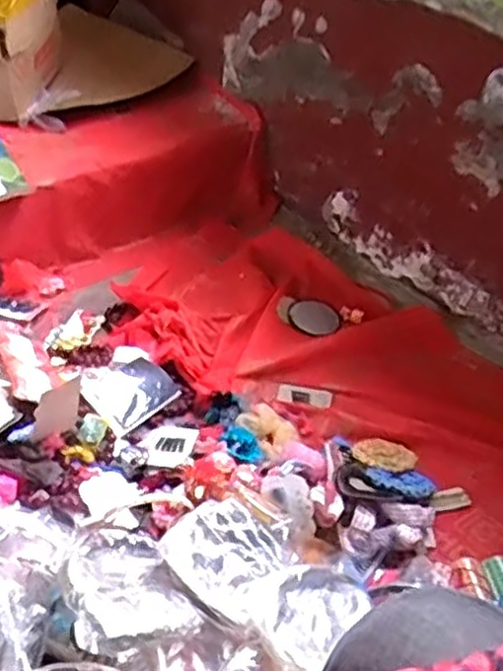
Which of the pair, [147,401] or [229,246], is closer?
[147,401]

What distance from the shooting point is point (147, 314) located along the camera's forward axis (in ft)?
4.393

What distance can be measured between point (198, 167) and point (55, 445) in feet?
2.886

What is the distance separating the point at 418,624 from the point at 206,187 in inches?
56.69

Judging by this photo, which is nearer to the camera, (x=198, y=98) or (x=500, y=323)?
(x=500, y=323)

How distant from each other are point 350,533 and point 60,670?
39.9 cm

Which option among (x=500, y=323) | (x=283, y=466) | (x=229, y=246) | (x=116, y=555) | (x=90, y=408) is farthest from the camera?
(x=229, y=246)

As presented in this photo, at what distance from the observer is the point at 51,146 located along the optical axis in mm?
1644

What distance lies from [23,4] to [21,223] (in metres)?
0.516

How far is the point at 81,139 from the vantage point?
1674mm

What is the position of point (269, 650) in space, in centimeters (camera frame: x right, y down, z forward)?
(1.8, 32.5, 76.7)

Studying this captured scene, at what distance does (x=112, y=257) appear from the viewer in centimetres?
157.0

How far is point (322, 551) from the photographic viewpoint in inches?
36.27

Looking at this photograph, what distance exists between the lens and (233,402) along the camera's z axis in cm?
114.6

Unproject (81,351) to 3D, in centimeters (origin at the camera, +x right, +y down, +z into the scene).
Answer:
(-30.6, 2.9, 132.1)

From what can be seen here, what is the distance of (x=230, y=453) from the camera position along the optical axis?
1033mm

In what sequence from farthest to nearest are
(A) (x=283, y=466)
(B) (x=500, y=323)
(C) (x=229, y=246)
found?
1. (C) (x=229, y=246)
2. (B) (x=500, y=323)
3. (A) (x=283, y=466)

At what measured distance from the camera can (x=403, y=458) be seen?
3.675 feet

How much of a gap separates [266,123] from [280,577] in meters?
1.229

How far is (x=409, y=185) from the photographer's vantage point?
1.431 metres

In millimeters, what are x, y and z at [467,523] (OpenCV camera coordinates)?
(296, 257, 1030)

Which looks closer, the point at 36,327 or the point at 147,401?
the point at 147,401

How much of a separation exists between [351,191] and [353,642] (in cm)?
124.8
